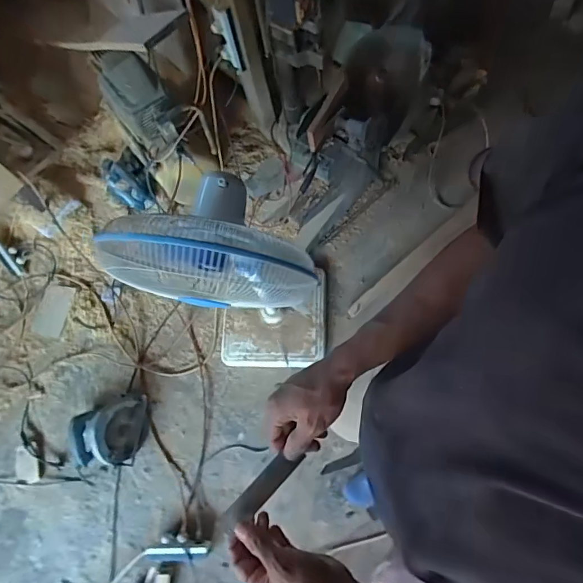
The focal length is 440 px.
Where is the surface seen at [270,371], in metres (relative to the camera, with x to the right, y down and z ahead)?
(-0.074, 0.281, 1.557)

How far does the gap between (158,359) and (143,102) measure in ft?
2.907

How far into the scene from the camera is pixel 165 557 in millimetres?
1351

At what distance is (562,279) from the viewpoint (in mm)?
235

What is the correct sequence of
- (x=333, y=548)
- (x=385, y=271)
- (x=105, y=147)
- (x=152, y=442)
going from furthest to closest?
(x=105, y=147), (x=385, y=271), (x=152, y=442), (x=333, y=548)

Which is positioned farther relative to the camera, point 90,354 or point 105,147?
point 105,147

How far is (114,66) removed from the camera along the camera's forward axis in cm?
146.3

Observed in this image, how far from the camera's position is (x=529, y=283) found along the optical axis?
25.9 centimetres

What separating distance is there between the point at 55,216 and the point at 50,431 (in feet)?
2.669

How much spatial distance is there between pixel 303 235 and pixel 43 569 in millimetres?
1407

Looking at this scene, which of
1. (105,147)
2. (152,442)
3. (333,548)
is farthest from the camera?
(105,147)

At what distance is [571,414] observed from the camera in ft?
0.742

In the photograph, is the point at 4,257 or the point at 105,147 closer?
the point at 4,257

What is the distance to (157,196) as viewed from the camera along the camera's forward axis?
68.98 inches

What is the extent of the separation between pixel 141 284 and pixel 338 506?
97.5 cm

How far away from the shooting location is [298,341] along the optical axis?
159.0 cm

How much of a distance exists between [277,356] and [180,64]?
145.4 centimetres

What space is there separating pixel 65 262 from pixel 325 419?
1623 mm

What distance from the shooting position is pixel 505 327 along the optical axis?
275 mm

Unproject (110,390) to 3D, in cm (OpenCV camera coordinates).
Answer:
(-63.9, 35.2, 156.9)

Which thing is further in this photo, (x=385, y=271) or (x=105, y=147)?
(x=105, y=147)

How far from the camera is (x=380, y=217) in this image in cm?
170.8

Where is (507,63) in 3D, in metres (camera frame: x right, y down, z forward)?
(0.836, -0.881, 1.698)
